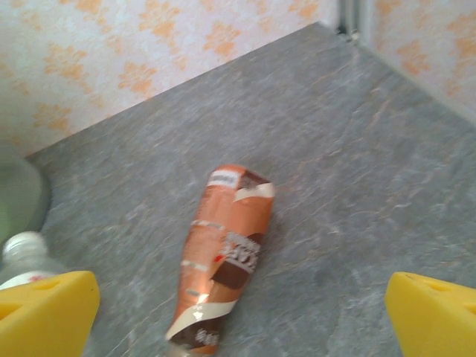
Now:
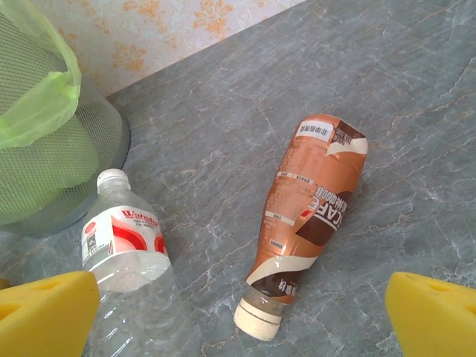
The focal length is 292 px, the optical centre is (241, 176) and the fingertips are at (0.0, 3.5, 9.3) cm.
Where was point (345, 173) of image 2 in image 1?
[253, 217]
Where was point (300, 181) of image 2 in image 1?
[211, 227]
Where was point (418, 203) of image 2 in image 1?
[323, 237]
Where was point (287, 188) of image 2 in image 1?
[200, 236]
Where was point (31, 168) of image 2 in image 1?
out of view
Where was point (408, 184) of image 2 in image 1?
[315, 221]
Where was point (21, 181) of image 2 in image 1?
out of view
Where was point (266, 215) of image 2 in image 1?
[182, 264]
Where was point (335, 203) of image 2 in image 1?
[247, 245]
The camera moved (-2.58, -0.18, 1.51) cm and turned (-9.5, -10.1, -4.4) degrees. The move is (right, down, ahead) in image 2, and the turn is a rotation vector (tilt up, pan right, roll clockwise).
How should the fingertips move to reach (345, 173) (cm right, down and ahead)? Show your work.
Same point in image 1: (253, 217)
Lens distortion: small
Without the rotation = (253, 217) rotated by (9.5, 10.1, 4.4) degrees = (304, 171)
Disparity in x = 304 - 345 = -41 px
Pixels from centre = 304 - 241 = 63 px
Depth = (focal length * move right - pixels from centre * move ahead) / disparity = (292 * (-2.58) - 63 * 1.51) / (-41) = (-753.36 - 95.13) / (-41) = -848.49 / (-41) = 20.7 cm
Right of the camera = (x - centre x) * depth / focal length = (345 - 241) * 20.7 / 292 = 7.4 cm
Down from the camera = (y - centre y) * depth / focal length = (173 - 176) * 20.7 / 292 = -0.2 cm
Offset = (right, down, depth) - fingertips = (7.4, -0.2, 20.7) - (0.0, 3.5, 9.3) = (7.4, -3.7, 11.4) cm
Between the fingers? no
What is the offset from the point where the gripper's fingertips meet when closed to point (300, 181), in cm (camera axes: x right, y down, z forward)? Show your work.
Same point in image 1: (211, 227)
Lens distortion: small
Without the rotation = (211, 227) rotated by (9.5, 10.1, 4.4) degrees = (261, 177)
Disparity in x = 261 - 300 = -39 px
Pixels from centre = 261 - 241 = 20 px
Depth = (focal length * move right - pixels from centre * move ahead) / disparity = (292 * (-2.58) - 20 * 1.51) / (-39) = (-753.36 - 30.2) / (-39) = -783.56 / (-39) = 20.1 cm
Right of the camera = (x - centre x) * depth / focal length = (300 - 241) * 20.1 / 292 = 4.1 cm
Down from the camera = (y - centre y) * depth / focal length = (181 - 176) * 20.1 / 292 = 0.3 cm
Offset = (right, down, depth) - fingertips = (4.1, 0.3, 20.1) - (0.0, 3.5, 9.3) = (4.1, -3.2, 10.8) cm
Between the fingers? no
